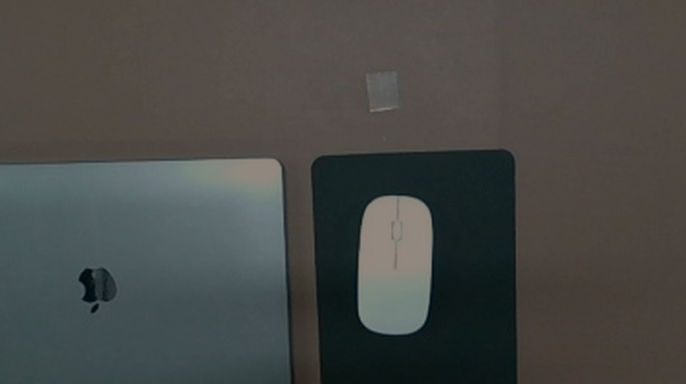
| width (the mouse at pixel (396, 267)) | 5.8 centimeters |
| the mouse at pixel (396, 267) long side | 11.3 centimeters |
